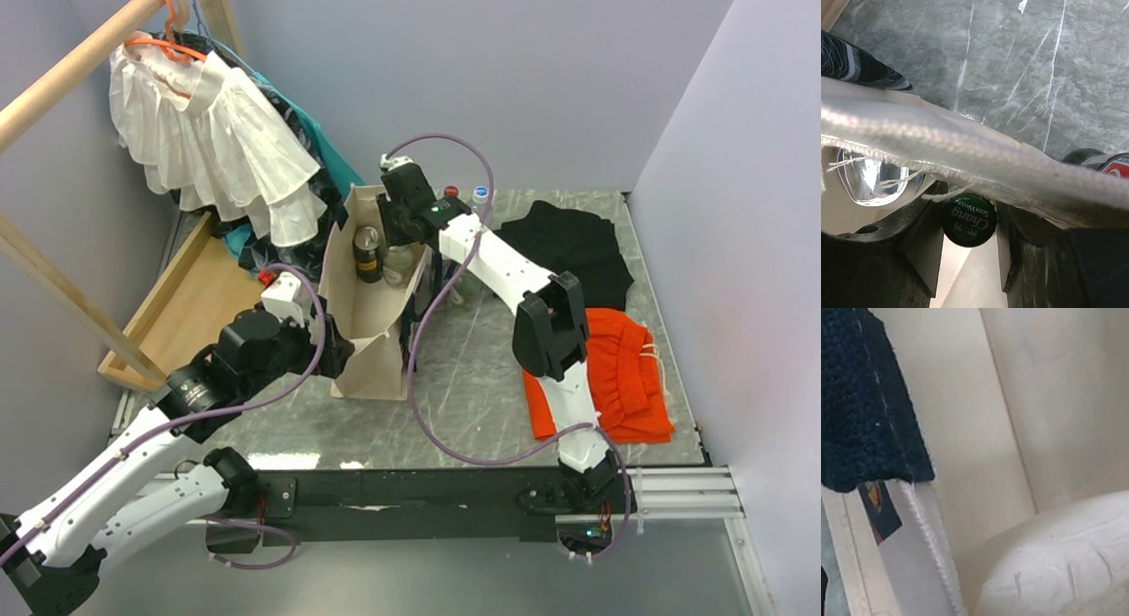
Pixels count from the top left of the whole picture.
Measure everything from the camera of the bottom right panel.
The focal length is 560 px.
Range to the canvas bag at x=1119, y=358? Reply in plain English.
Depth: 26.6 cm.
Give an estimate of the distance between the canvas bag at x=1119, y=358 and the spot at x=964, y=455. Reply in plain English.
13.7 cm
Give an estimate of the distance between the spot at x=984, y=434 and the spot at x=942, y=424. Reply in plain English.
Roughly 2.8 cm.
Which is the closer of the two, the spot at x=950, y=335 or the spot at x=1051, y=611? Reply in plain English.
The spot at x=1051, y=611, I think.
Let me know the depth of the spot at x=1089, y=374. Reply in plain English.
29.2 cm from the camera.
